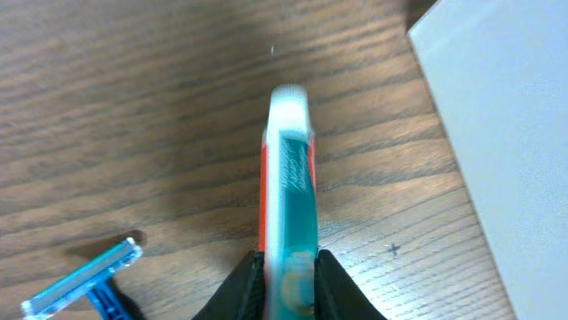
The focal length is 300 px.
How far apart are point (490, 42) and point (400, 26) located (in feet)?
0.18

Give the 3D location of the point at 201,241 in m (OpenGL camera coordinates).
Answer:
(-0.039, -0.039, -0.142)

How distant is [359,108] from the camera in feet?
0.48

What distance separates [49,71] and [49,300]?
10.3cm

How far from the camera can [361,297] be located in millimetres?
64

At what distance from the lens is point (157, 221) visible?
0.14 m

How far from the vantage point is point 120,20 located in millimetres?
145

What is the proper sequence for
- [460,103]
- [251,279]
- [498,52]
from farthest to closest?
1. [460,103]
2. [498,52]
3. [251,279]

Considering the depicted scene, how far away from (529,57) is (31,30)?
0.21 meters

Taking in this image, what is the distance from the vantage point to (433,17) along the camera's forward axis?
12.8 cm

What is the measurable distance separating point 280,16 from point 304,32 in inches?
0.57

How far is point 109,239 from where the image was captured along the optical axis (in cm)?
14.1

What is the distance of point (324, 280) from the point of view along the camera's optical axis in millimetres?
72

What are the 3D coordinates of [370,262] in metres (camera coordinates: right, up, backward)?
(0.041, -0.049, -0.145)

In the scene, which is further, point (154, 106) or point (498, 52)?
point (154, 106)

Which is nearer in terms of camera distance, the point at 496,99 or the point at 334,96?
the point at 496,99

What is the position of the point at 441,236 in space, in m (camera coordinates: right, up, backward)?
(0.077, -0.037, -0.146)

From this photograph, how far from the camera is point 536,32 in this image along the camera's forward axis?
0.09m

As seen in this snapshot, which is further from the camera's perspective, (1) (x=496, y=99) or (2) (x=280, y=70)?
(2) (x=280, y=70)

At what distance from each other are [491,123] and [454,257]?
0.07m

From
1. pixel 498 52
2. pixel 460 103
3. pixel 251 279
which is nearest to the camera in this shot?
pixel 251 279

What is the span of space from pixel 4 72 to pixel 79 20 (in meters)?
0.04

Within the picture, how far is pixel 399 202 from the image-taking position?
14.6 cm
